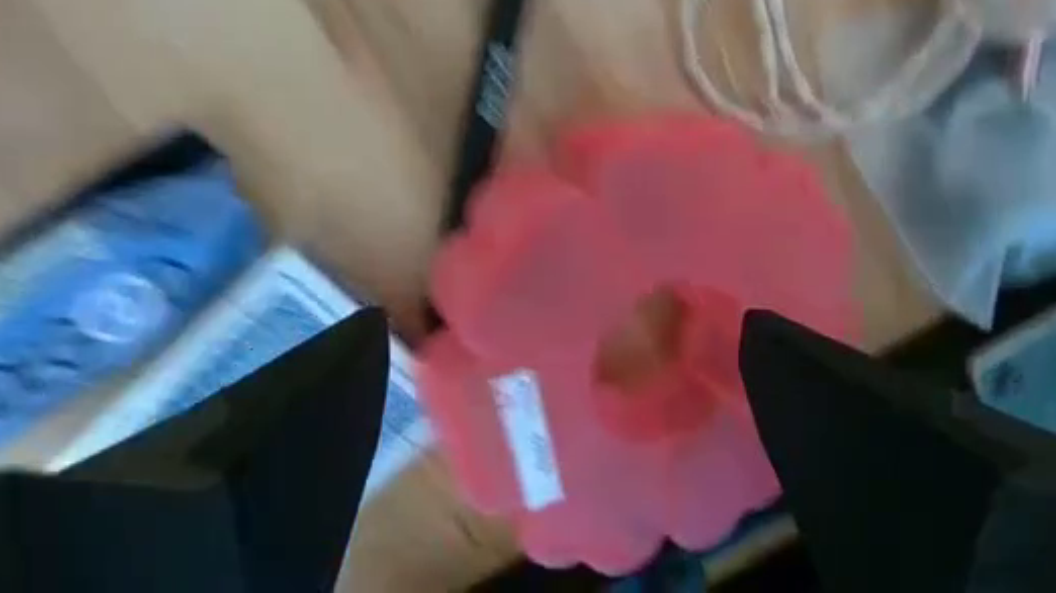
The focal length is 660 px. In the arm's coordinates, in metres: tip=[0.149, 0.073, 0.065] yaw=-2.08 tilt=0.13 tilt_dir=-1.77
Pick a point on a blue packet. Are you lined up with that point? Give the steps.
Blue packet: at (77, 296)
Where the gripper would land: (535, 253)
Gap right in the image ≈ -0.110 m
Gap up in the image ≈ -0.013 m
Image right, in the arm's axes = (cos(yaw), sin(yaw)) = (cos(-2.08), sin(-2.08)) = (-0.487, -0.873)
Image up, in the arm's axes = (-sin(yaw), cos(yaw)) = (0.873, -0.487)
Move = gap right * image right + gap up * image up = -0.110 * (-0.487, -0.873) + (-0.013) * (0.873, -0.487) = (0.042, 0.102) m
Goal = tip + move = (0.149, 0.073) + (0.042, 0.102) = (0.191, 0.175) m
Length of the move = sqrt(0.042^2 + 0.102^2) = 0.110 m
Lined up (within 0.02 m)? 0.110 >= 0.02, so no
